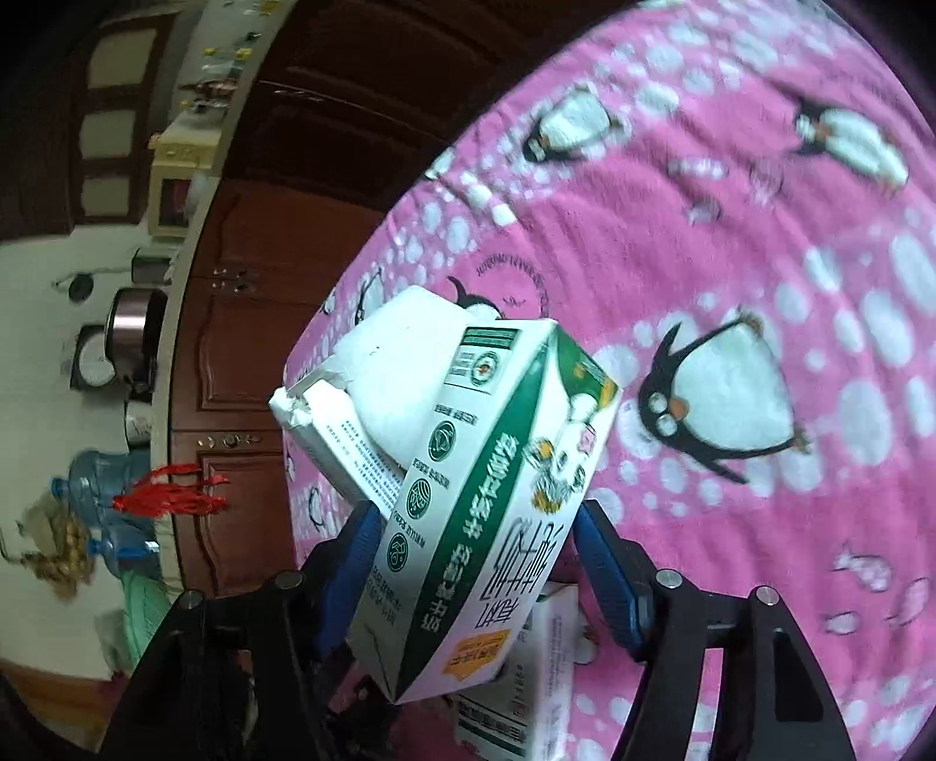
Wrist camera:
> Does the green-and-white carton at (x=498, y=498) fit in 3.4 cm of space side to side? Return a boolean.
false
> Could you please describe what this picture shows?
A gripper with blue-padded fingers holds a green-and-white carton above a pink cloth printed with penguins, with wooden cabinets and a kitchen counter in the background.
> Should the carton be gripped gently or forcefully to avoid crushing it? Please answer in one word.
Gently
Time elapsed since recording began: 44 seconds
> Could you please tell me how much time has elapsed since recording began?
44 seconds
